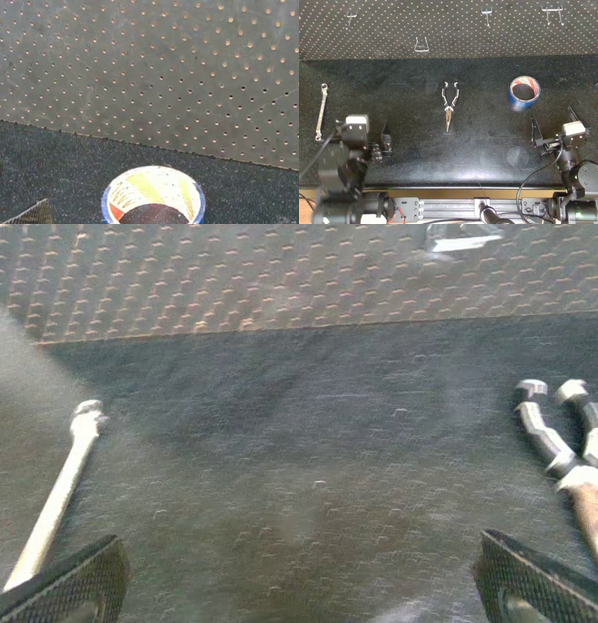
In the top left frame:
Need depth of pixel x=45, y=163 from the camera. 371 millimeters
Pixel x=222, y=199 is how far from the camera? 306 millimeters
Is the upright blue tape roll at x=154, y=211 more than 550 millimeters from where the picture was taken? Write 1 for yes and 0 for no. 0
